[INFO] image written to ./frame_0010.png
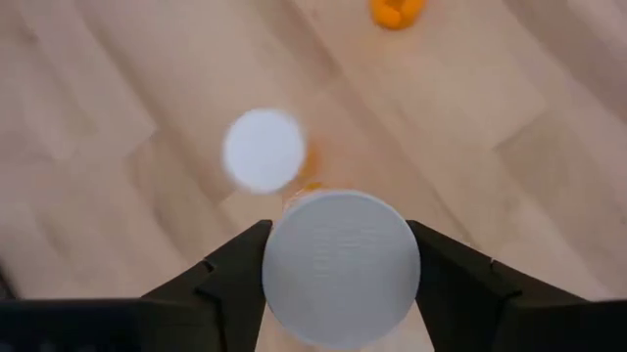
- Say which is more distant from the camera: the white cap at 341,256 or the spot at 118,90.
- the spot at 118,90
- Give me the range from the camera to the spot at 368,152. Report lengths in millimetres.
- 224 mm
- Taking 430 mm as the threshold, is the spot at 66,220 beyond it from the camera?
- nope
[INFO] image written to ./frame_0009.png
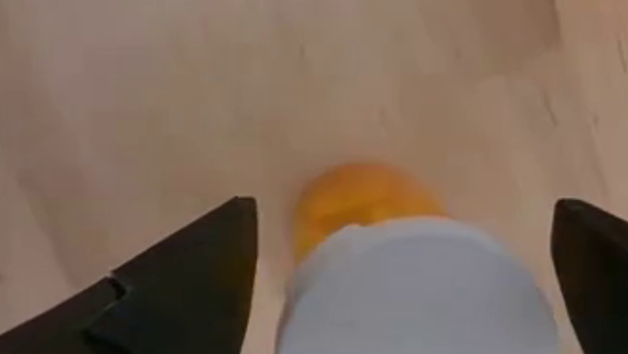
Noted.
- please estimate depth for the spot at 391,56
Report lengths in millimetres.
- 152 mm
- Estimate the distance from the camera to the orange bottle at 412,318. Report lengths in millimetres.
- 93 mm
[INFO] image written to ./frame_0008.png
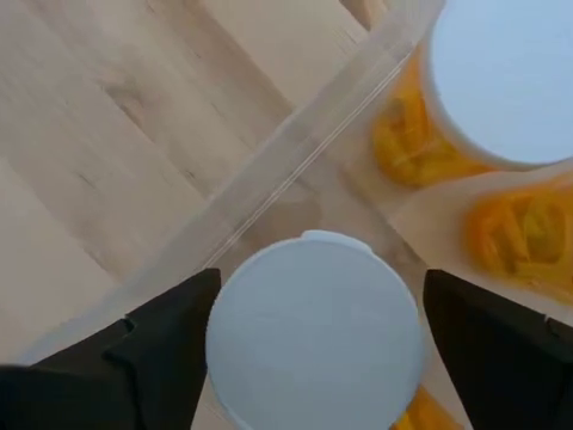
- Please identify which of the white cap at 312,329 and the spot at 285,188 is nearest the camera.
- the white cap at 312,329
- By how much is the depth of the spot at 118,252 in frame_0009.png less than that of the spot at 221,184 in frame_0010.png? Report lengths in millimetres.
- 83 mm
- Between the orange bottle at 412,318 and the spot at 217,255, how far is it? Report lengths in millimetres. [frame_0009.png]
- 30 mm
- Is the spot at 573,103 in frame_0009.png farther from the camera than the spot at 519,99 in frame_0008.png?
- yep
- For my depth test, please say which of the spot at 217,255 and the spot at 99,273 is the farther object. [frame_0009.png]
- the spot at 99,273
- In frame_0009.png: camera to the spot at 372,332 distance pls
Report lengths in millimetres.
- 93 mm
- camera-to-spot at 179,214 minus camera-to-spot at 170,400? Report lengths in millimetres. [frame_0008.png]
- 72 mm
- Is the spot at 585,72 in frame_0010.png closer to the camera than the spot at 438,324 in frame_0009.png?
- nope
